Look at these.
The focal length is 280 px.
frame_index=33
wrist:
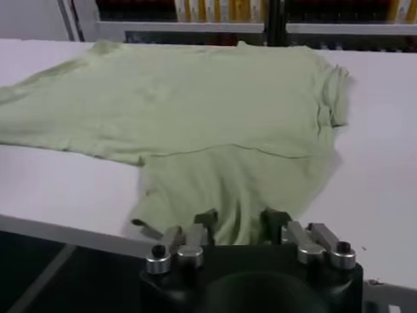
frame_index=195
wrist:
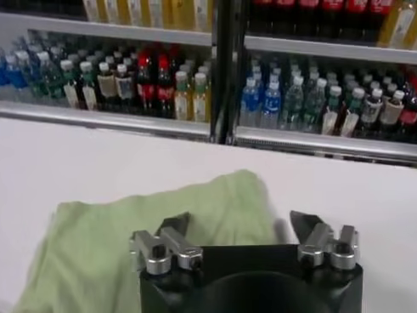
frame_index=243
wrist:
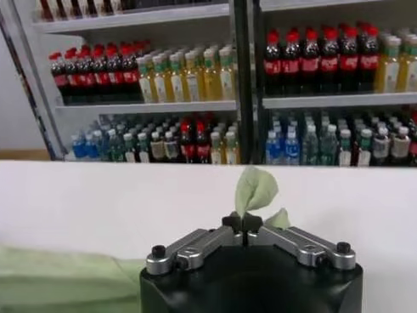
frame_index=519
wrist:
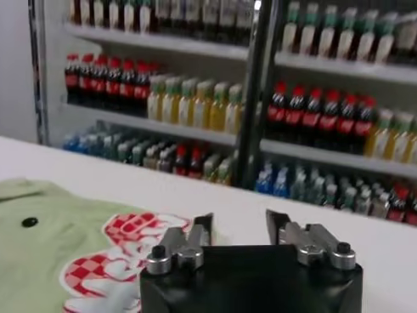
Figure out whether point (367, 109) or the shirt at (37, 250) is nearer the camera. The shirt at (37, 250) sits closer.
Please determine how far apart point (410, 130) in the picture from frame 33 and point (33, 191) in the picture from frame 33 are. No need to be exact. My estimate is 472 millimeters.
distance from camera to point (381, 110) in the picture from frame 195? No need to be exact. 959 millimeters from the camera.
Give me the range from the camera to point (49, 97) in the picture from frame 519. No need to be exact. It's roughly 2175 millimeters from the lens.
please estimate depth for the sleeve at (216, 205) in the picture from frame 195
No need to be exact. 246 millimeters or so.
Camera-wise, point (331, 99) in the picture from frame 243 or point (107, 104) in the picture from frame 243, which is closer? The closer one is point (331, 99) in the picture from frame 243.
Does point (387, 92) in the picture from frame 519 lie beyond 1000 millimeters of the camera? Yes
